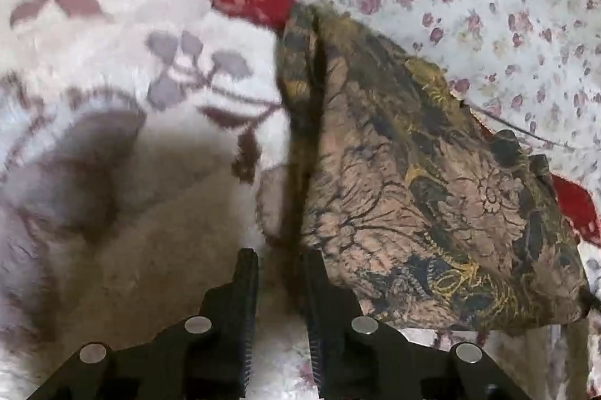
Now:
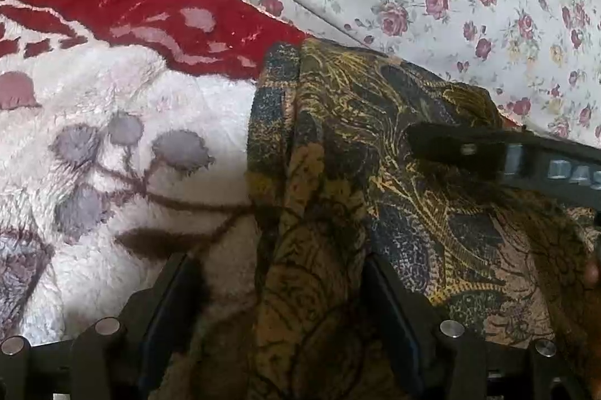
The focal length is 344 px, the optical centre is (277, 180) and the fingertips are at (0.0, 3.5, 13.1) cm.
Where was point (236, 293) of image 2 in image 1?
[277, 154]
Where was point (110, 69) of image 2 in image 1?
[170, 0]
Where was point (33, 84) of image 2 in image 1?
[99, 2]
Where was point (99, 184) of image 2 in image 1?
[175, 76]
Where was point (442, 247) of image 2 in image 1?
[407, 148]
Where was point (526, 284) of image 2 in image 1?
[462, 190]
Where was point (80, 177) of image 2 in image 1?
[165, 68]
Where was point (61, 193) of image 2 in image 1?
[153, 76]
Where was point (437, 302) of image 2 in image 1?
[408, 177]
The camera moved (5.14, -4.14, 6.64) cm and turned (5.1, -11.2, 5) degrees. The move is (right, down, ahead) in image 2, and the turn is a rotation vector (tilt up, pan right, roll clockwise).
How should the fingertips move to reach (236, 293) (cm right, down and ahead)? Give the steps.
Match in image 1: (277, 154)
Lens distortion: small
Corrected for the turn = (277, 154) rotated by (-5.1, 11.2, -5) degrees = (344, 182)
Shift in y = 182 - 293 = -111 px
Pixels from centre = 182 - 180 = 2 px
Depth = (focal length * move down - pixels from centre * move ahead) / shift = (344 * (-4.14) - 2 * 6.64) / (-111) = (-1424.16 - 13.28) / (-111) = -1437.44 / (-111) = 12.9 cm
Right of the camera ~ -1.6 cm
Down from the camera ~ 4.4 cm
From the fingertips = (right, down, depth) - fingertips = (-1.6, 4.4, 12.9) - (0.0, 3.5, 13.1) = (-1.6, 0.9, -0.2) cm
Is that point where the fingertips would close? yes
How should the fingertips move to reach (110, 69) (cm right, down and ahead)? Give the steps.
Match in image 1: (170, 0)
Lens distortion: noticeable, but triangulation still works here
Corrected for the turn = (170, 0) rotated by (-5.1, 11.2, -5) degrees = (230, 50)
Shift in x = 230 - 110 = 120 px
Pixels from centre = 230 - 277 = -47 px
Depth = (focal length * move right - pixels from centre * move ahead) / shift = (344 * 5.14 - (-47) * 6.64) / 120 = (1768.16 - (-312.08)) / 120 = 2080.24 / 120 = 17.3 cm
Right of the camera ~ -9.6 cm
Down from the camera ~ -6.4 cm
From the fingertips = (right, down, depth) - fingertips = (-9.6, -6.4, 17.3) - (0.0, 3.5, 13.1) = (-9.6, -9.9, 4.2) cm
Is that point where the fingertips would close? no
